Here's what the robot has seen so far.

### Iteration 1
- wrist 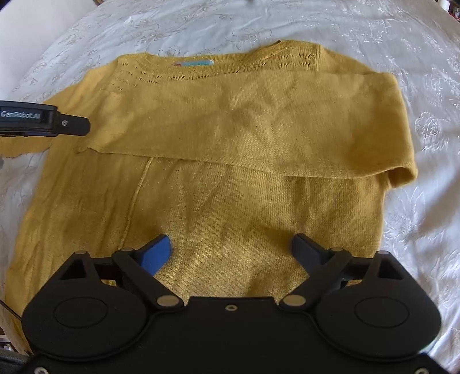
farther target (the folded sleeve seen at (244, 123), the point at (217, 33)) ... the point at (217, 33)
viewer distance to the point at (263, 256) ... 4.9 inches
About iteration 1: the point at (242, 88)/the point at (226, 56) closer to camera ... the point at (242, 88)

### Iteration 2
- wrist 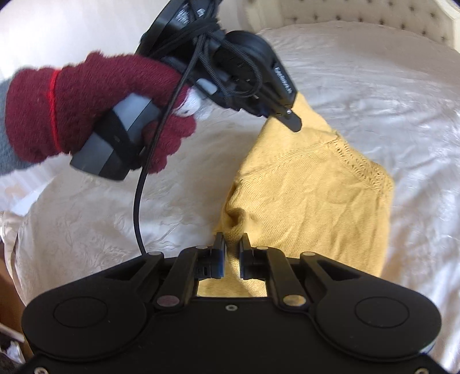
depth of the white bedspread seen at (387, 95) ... 16.1 inches
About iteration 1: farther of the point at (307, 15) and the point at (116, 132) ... the point at (307, 15)
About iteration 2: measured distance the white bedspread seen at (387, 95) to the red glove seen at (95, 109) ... 23.8 inches
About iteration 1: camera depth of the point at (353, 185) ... 5.2 inches
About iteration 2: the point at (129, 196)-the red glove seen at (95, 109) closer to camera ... the red glove seen at (95, 109)
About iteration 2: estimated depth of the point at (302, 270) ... 3.2 inches
